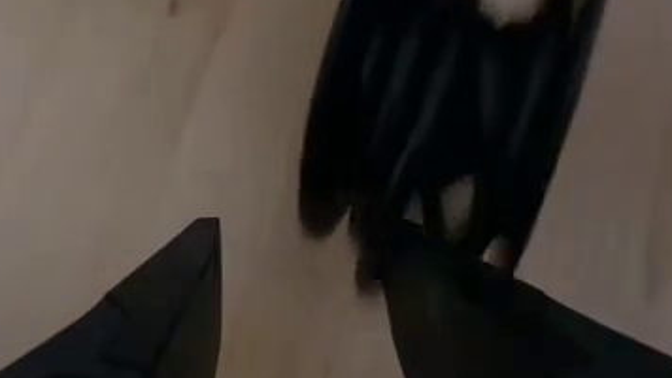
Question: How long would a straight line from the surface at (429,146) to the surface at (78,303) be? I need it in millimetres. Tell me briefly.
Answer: Straight line: 91 millimeters.

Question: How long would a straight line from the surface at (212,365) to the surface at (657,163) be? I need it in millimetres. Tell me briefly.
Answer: Straight line: 134 millimeters.

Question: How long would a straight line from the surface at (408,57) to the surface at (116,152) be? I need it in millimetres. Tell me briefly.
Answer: Straight line: 85 millimeters.

